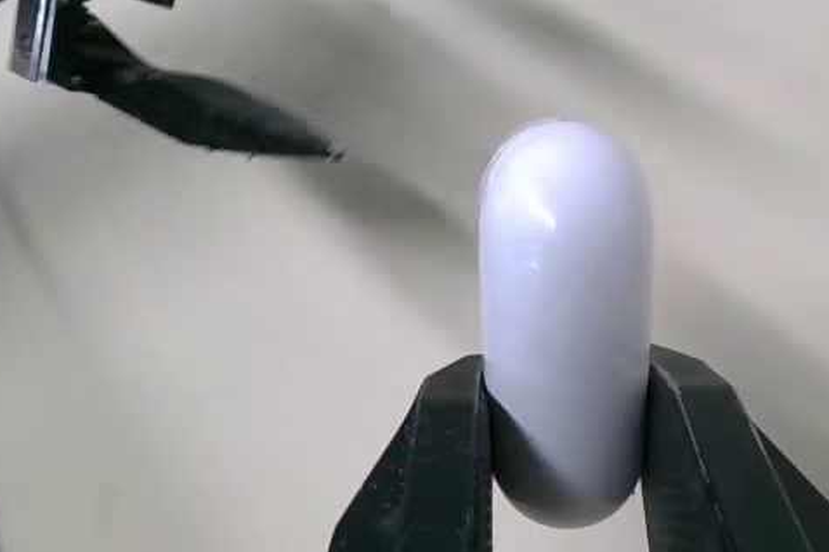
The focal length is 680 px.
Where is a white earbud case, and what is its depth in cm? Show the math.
Pixel: (567, 283)
Endpoints: (481, 323), (649, 323)
Size in the image = 649 - 481 = 168 px
Real size ≈ 2.0 cm
Depth = focal length * real size / size in the image = 680 * 2.0 / 168 = 8.1 cm
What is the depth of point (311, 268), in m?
0.222
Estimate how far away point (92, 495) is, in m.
0.212
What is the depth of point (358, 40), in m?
0.258
